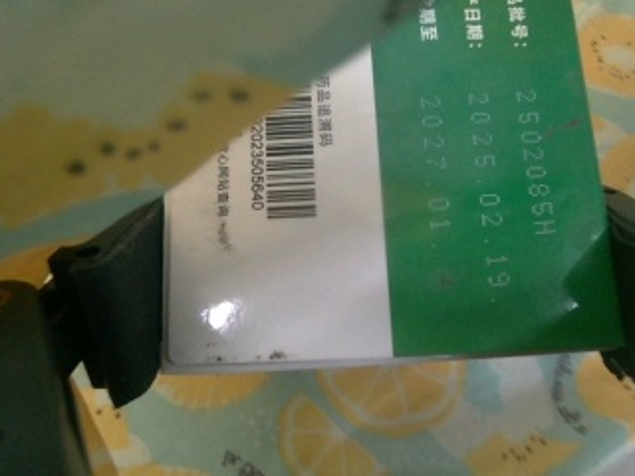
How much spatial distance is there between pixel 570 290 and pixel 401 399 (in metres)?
0.075

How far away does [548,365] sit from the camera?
0.136 m

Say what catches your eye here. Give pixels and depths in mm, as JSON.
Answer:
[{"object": "green-and-white box", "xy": [389, 199], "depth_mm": 79}]

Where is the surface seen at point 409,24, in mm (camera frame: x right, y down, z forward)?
(19, -43, 86)

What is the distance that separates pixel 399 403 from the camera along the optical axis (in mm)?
134

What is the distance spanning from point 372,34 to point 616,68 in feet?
0.483

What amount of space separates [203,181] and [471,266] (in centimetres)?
5.2

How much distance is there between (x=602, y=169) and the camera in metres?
0.161

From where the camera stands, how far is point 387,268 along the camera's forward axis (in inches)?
3.01

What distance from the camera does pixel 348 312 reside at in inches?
2.97

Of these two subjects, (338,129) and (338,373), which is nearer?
(338,129)

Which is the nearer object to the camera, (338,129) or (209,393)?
(338,129)

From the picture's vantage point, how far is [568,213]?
0.250 ft

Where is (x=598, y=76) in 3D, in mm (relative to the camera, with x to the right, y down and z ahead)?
(118, -68, 173)

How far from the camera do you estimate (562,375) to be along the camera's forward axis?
0.134m

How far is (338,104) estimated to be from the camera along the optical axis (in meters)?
0.084
